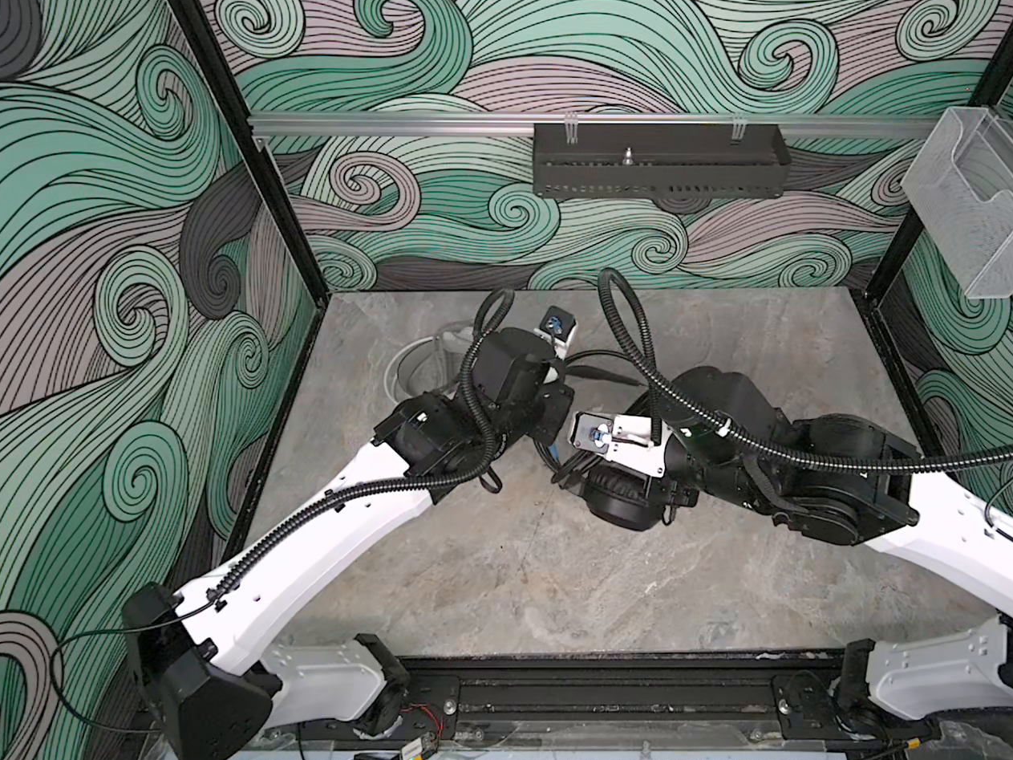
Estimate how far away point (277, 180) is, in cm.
107.0
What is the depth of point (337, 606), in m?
0.832
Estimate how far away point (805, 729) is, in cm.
73.1
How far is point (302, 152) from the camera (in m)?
1.040
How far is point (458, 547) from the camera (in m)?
0.889
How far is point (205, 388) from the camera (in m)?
0.903
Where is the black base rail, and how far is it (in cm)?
(451, 698), 75.2 cm
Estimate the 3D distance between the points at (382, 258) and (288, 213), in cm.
19.4
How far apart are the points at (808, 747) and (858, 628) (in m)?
0.182
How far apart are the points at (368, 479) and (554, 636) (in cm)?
47.9
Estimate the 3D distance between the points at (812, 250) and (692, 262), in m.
0.248
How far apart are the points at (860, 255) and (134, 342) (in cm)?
127.9
